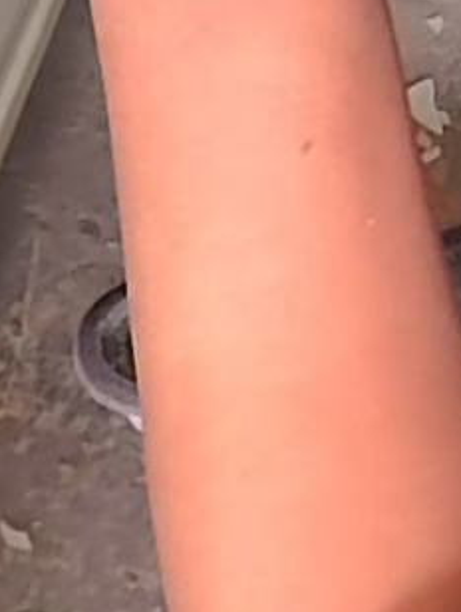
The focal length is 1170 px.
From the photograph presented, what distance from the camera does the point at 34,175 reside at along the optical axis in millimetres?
860

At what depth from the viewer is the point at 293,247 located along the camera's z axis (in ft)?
0.695

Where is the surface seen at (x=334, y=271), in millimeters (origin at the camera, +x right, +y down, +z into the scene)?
(19, -6, 215)

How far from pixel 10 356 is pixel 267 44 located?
0.609 m

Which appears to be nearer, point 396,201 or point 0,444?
point 396,201

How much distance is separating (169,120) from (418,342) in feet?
0.208

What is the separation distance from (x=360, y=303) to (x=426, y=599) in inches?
2.16

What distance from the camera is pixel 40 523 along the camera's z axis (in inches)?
28.68

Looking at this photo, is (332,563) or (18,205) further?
(18,205)

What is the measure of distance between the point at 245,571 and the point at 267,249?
58 millimetres

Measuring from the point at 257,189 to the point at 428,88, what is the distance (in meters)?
0.692

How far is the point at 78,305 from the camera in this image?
2.625 feet

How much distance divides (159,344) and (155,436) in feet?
0.058

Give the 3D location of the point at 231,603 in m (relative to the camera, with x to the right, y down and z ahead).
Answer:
(0.000, 0.054, 0.218)

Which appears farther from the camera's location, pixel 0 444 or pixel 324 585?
pixel 0 444

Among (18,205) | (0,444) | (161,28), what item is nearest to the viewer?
(161,28)

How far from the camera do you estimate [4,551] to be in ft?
2.369

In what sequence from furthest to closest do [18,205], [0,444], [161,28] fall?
[18,205]
[0,444]
[161,28]

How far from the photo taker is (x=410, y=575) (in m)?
0.217

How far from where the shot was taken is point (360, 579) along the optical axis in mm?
215

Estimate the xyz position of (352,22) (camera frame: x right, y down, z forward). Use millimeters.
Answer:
(22, -51, 208)

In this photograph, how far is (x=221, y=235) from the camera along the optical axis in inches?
8.32

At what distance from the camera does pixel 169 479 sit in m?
0.224
